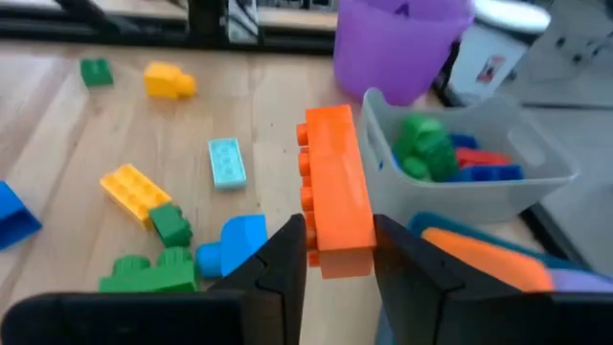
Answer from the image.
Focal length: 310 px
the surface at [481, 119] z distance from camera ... 387 mm
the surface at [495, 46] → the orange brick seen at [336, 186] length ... 1947 mm
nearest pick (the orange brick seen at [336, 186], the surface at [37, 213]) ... the orange brick seen at [336, 186]
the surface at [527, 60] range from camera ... 2695 mm
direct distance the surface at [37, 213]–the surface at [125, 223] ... 77 mm
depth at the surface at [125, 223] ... 280 mm
